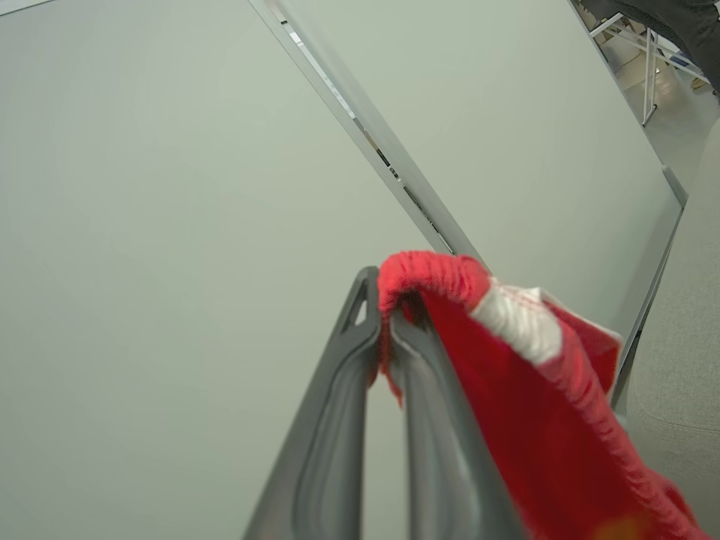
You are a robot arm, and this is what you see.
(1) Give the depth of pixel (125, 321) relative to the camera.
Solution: 45.5 centimetres
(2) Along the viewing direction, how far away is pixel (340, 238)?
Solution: 61.1 centimetres
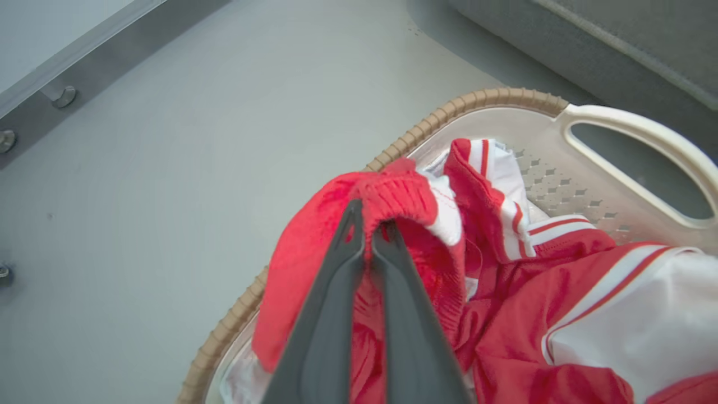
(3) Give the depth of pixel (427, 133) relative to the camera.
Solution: 19.2 centimetres
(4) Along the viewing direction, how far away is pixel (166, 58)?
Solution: 39.1 centimetres
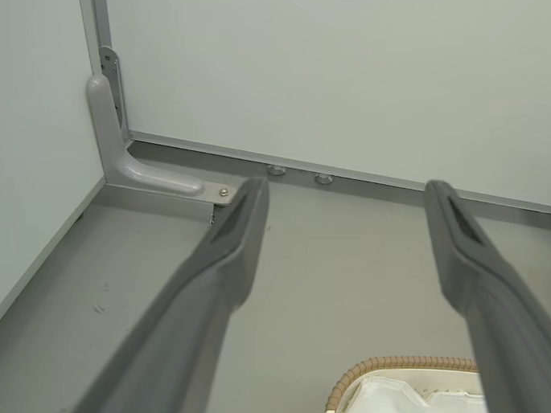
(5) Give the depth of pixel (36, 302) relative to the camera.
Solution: 62.3 centimetres
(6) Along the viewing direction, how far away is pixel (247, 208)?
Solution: 10.4 centimetres
